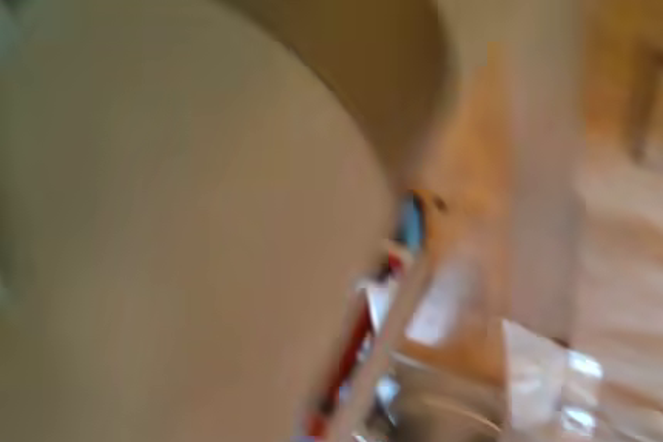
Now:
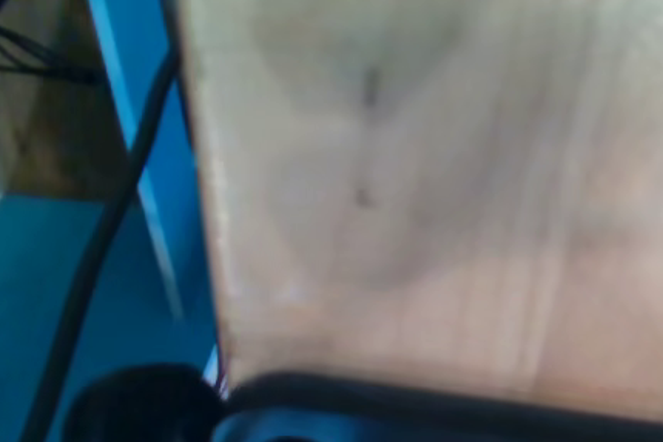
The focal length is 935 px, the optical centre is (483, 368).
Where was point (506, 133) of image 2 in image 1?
out of view
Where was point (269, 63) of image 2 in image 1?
out of view
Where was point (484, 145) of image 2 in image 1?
out of view
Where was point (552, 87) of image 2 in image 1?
out of view
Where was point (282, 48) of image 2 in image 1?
out of view
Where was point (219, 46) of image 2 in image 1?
out of view
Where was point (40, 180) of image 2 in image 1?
out of view
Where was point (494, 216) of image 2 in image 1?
out of view
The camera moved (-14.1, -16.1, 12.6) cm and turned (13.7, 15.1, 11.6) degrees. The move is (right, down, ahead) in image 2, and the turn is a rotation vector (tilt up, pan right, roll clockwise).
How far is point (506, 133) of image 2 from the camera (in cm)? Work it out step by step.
In image 1: out of view, so can't triangulate
Depth by eye ~ 8.7 cm
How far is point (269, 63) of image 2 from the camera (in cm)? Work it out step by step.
In image 1: out of view, so can't triangulate
Depth by eye ~ 8.4 cm
